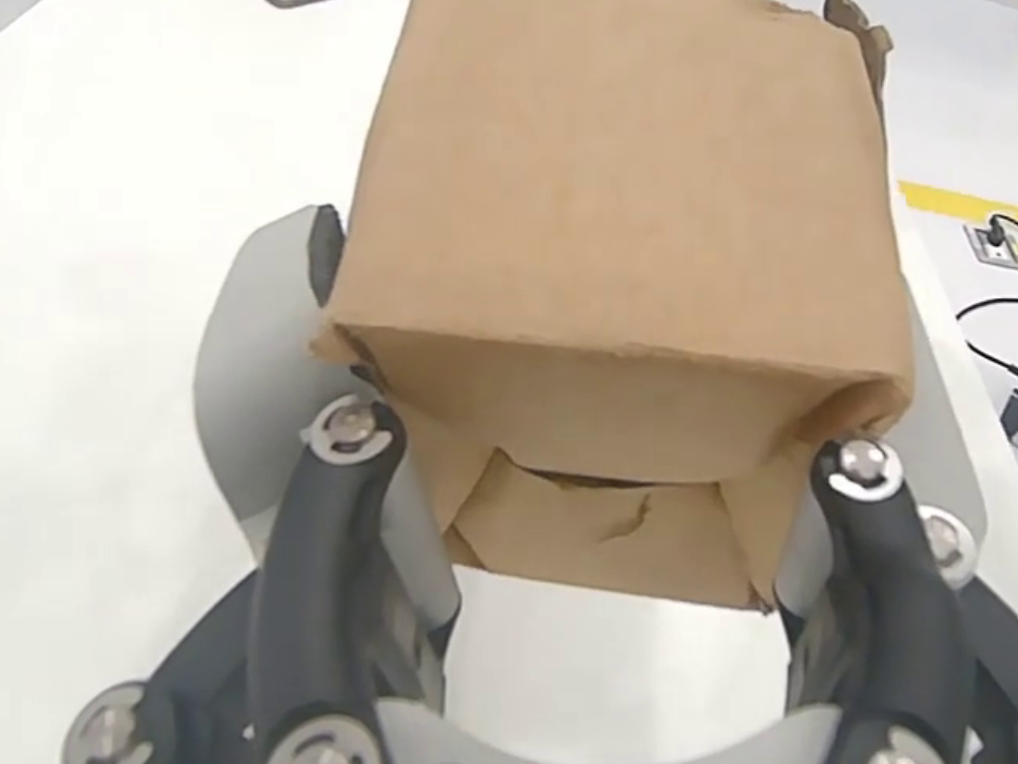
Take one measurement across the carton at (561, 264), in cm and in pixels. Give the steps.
True size ≈ 7.2 cm
Edge pixels: (349, 231), (908, 319)
Size in the image = √((908 - 349)² + (319 - 231)²) = 566 px
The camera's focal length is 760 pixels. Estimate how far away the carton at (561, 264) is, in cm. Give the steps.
Distance from the camera = focal length · true size / size in the image = 760 · 7.2 / 566 = 9.7 cm
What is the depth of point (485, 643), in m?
0.26
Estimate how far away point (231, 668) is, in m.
0.08
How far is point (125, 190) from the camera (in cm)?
36.8
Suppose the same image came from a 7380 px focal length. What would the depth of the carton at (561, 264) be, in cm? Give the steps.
Distance from the camera = focal length · true size / size in the image = 7380 · 7.2 / 566 = 93.9 cm
